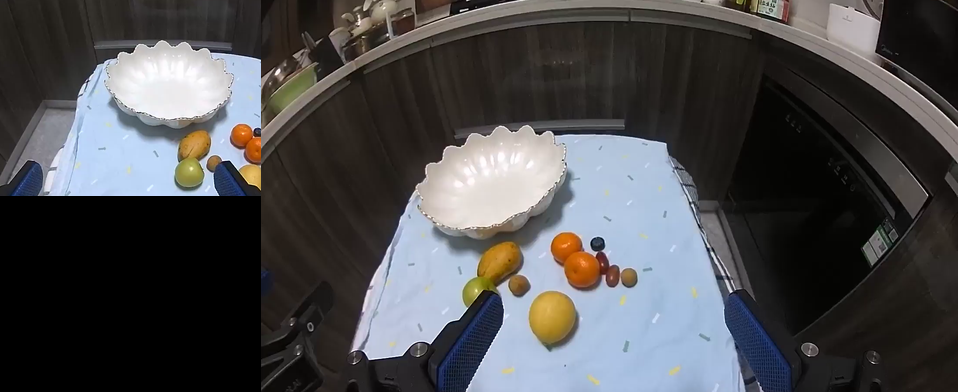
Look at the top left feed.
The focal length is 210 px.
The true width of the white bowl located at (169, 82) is 27.2 centimeters.
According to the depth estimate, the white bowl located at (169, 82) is 52.8 centimeters from the camera.
